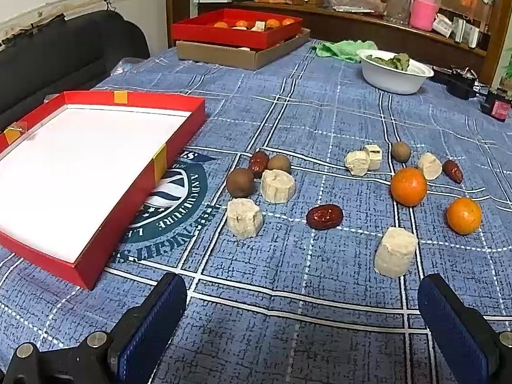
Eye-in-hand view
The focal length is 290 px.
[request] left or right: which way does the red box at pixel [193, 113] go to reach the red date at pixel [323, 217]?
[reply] Right.
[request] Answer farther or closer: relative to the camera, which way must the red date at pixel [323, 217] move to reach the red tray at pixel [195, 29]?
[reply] Farther.
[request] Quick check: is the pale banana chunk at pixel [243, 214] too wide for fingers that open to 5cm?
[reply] No.
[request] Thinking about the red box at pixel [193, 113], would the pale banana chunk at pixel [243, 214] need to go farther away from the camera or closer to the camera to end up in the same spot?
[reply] Farther.
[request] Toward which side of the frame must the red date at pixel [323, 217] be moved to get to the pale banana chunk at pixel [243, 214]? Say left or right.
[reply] Left.
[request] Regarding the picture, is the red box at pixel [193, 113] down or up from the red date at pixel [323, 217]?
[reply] Up.
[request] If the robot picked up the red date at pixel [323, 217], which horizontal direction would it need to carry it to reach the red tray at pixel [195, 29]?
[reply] Left.
